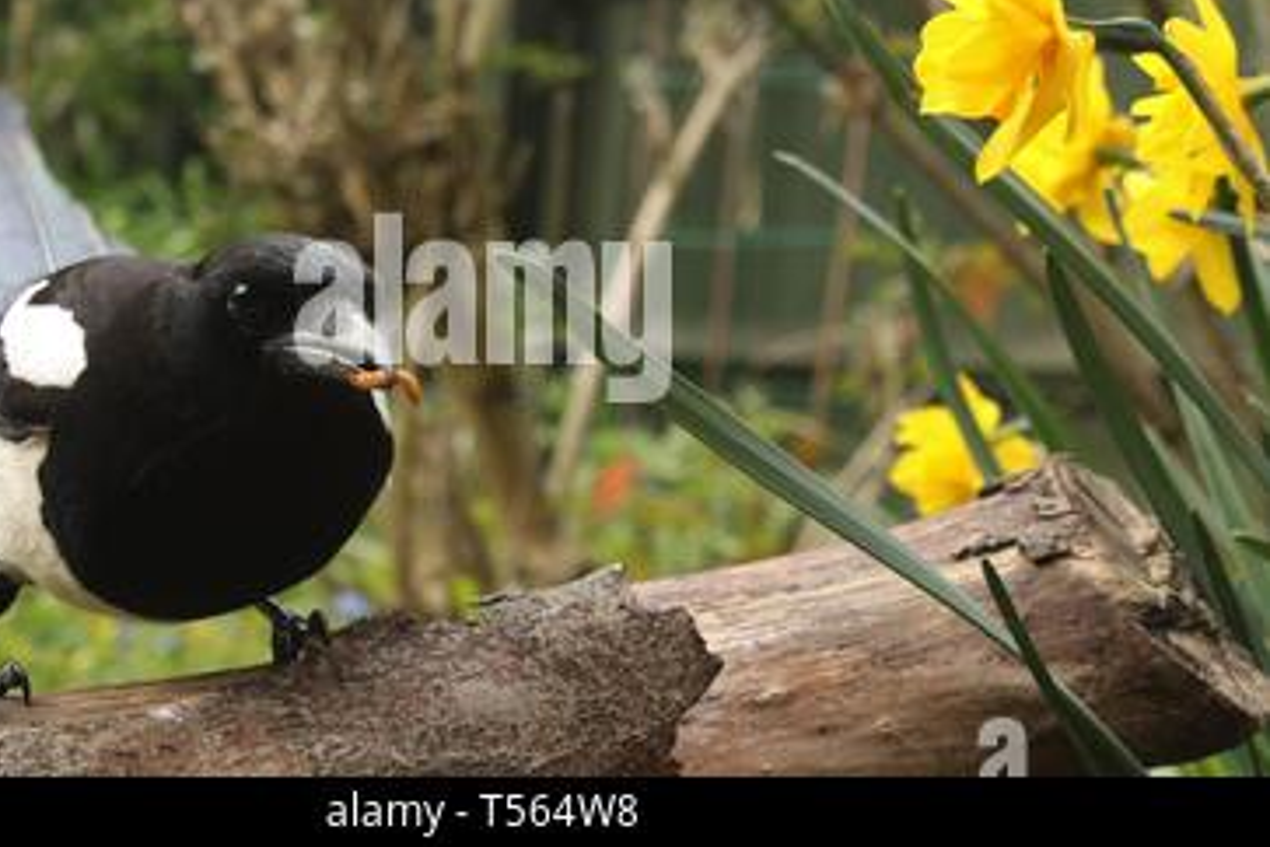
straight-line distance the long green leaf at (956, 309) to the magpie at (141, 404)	0.287 metres.
